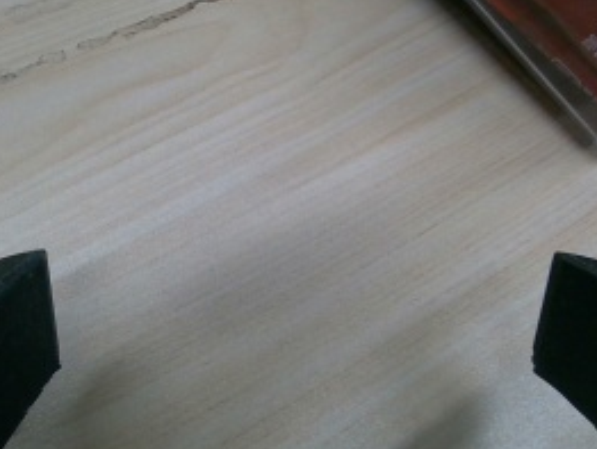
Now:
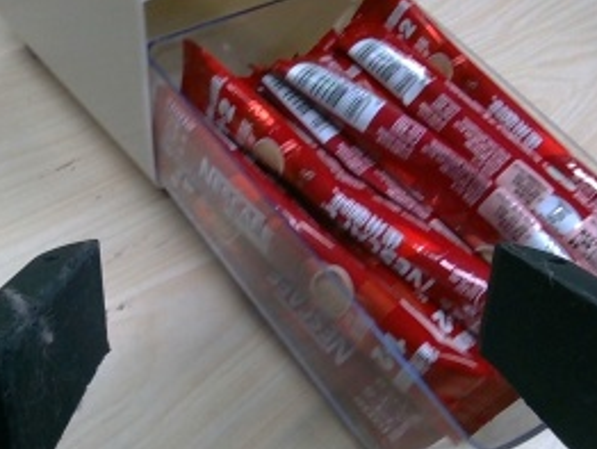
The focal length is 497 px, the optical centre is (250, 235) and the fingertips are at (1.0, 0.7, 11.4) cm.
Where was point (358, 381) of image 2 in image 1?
[595, 16]
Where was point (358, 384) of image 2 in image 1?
[594, 19]
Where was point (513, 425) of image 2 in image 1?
out of view
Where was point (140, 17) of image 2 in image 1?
out of view
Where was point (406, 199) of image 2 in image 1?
out of view
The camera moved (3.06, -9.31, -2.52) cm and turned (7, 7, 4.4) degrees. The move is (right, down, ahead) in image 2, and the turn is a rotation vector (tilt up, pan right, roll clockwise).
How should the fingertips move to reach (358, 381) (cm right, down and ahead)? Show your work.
In image 1: (595, 16)
Lens distortion: small
With the camera's turn undone = (595, 16) rotated by (-7, -7, -4.4) degrees = (486, 77)
Shift in y = 77 − 381 = -304 px
Pixels from centre = 77 − 235 = -158 px
Depth = (focal length × move down − pixels from centre × move ahead) ÷ shift = (497 × (-9.31) − (-158) × (-2.52)) ÷ (-304) = (-4627.07 − 398.16) ÷ (-304) = -5025.23 ÷ (-304) = 16.5 cm
Right of the camera = (x − centre x) × depth ÷ focal length = (358 − 250) × 16.5 ÷ 497 = 3.6 cm
Down from the camera = (y − centre y) × depth ÷ focal length = (381 − 235) × 16.5 ÷ 497 = 4.8 cm
From the fingertips = (right, down, depth) − fingertips = (3.6, 4.8, 16.5) − (1.0, 0.7, 11.4) = (2.6, 4.1, 5.1) cm
Between the fingers? no
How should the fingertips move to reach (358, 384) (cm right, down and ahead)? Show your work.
In image 1: (594, 19)
Lens distortion: small
With the camera's turn undone = (594, 19) rotated by (-7, -7, -4.4) degrees = (485, 79)
Shift in y = 79 − 384 = -305 px
Pixels from centre = 79 − 235 = -156 px
Depth = (focal length × move down − pixels from centre × move ahead) ÷ shift = (497 × (-9.31) − (-156) × (-2.52)) ÷ (-305) = (-4627.07 − 393.12) ÷ (-305) = -5020.19 ÷ (-305) = 16.5 cm
Right of the camera = (x − centre x) × depth ÷ focal length = (358 − 250) × 16.5 ÷ 497 = 3.6 cm
Down from the camera = (y − centre y) × depth ÷ focal length = (384 − 235) × 16.5 ÷ 497 = 4.9 cm
From the fingertips = (right, down, depth) − fingertips = (3.6, 4.9, 16.5) − (1.0, 0.7, 11.4) = (2.6, 4.2, 5.1) cm
Between the fingers? no
